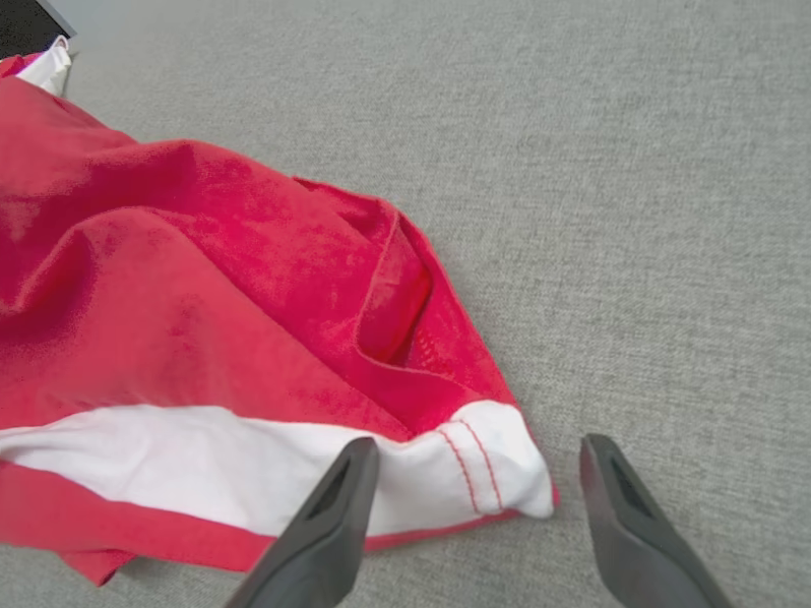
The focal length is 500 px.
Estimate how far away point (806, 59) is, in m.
0.150
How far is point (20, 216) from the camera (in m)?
0.140
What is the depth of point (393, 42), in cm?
22.5
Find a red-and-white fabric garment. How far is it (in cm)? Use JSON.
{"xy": [135, 318], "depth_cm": 13.9}
